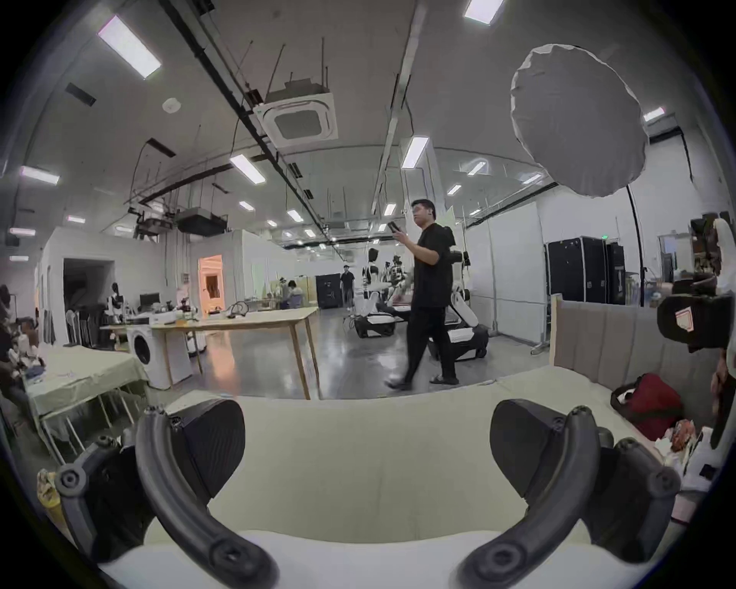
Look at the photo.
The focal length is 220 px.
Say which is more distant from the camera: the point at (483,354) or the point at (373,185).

The point at (373,185) is deeper.

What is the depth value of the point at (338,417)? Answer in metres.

That's 0.76 m.

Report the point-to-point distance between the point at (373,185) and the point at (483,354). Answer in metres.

Best guess: 7.58 m.

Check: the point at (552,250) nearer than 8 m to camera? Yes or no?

Yes

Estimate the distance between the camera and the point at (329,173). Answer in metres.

6.85 m.

